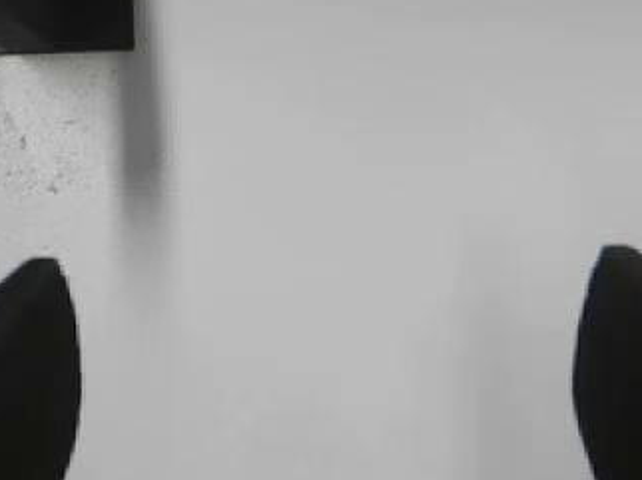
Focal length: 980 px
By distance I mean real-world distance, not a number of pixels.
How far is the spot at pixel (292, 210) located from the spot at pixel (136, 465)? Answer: 4.5 inches.
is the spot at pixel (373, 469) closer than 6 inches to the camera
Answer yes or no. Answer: No.
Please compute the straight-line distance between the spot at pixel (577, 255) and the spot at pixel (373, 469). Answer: 4.5 inches.
